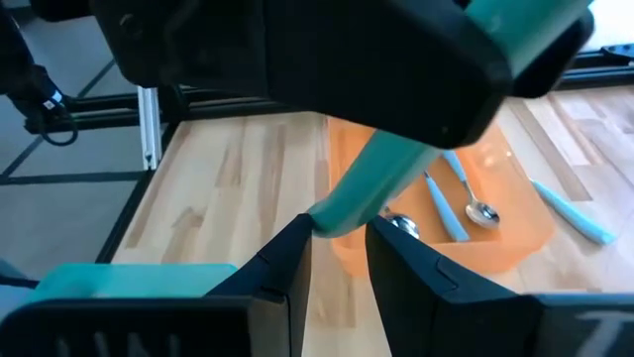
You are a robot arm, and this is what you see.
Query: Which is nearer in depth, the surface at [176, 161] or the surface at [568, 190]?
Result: the surface at [568, 190]
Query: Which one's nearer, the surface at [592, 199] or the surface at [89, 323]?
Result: the surface at [89, 323]
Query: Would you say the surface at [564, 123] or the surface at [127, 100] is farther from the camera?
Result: the surface at [127, 100]
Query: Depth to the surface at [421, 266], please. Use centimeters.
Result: 7.1 cm
